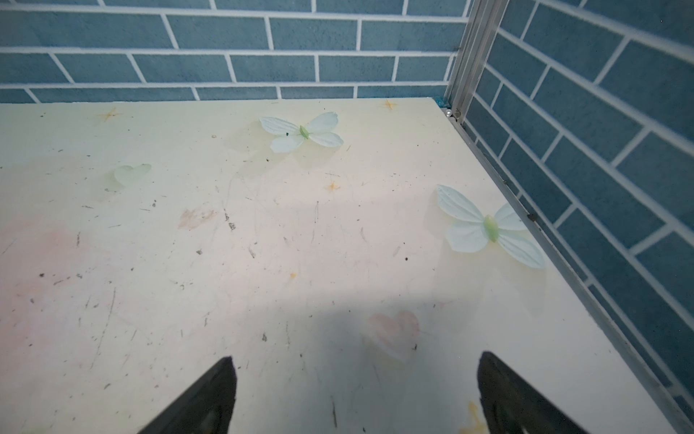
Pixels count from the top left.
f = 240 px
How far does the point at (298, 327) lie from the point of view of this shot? 16.9 cm
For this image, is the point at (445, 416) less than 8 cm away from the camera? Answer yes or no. no
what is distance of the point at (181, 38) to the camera 32.0 cm
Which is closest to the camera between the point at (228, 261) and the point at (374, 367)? the point at (374, 367)
